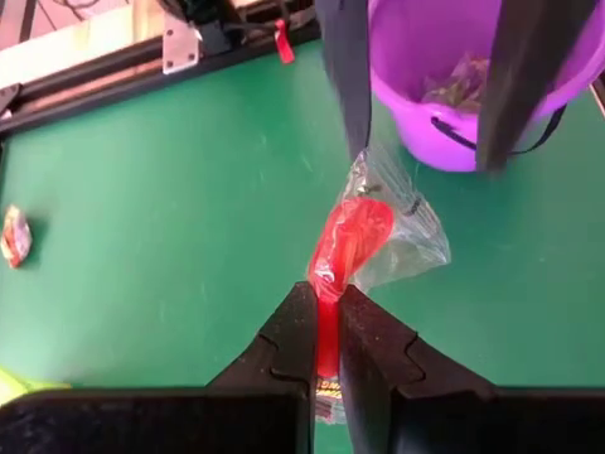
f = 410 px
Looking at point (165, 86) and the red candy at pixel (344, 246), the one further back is point (165, 86).
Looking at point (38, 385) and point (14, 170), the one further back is point (14, 170).
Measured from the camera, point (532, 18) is 0.095m away.
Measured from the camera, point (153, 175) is 0.483m away.
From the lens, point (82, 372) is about 0.419m away.
